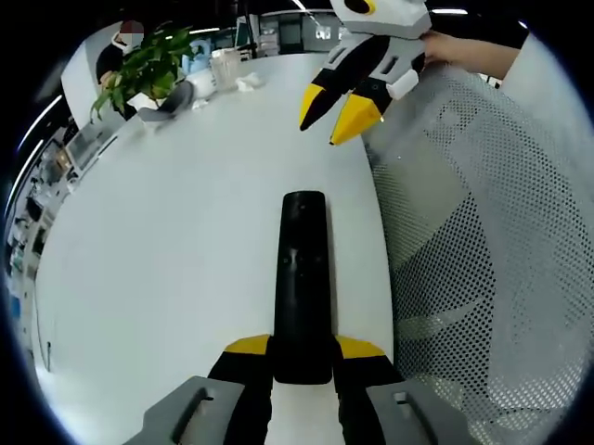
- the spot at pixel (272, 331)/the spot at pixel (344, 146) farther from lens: The spot at pixel (344, 146).
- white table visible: Yes.
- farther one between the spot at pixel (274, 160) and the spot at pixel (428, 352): The spot at pixel (274, 160).
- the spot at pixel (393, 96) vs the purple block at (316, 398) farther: Not visible.
